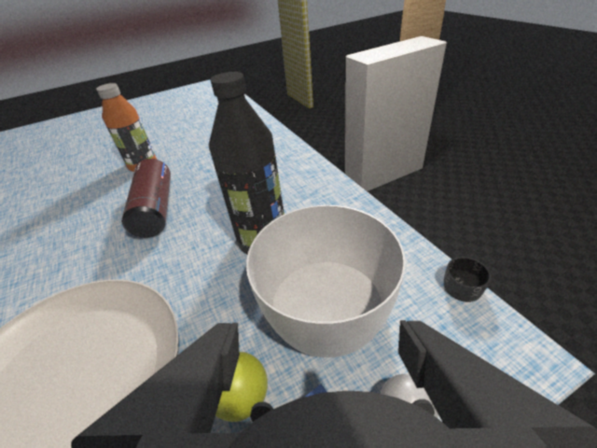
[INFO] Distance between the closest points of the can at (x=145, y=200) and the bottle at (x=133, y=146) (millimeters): 62 millimetres
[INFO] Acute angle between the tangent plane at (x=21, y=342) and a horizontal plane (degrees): 23 deg
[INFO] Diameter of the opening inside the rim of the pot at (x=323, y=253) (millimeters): 137 millimetres
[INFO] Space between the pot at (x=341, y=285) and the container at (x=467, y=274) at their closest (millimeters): 59 millimetres
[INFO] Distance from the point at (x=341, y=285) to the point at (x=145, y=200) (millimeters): 275 millimetres
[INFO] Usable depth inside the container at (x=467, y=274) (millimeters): 19 millimetres
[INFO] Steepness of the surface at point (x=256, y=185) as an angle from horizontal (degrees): 90 deg
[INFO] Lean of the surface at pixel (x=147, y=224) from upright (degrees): 0 deg
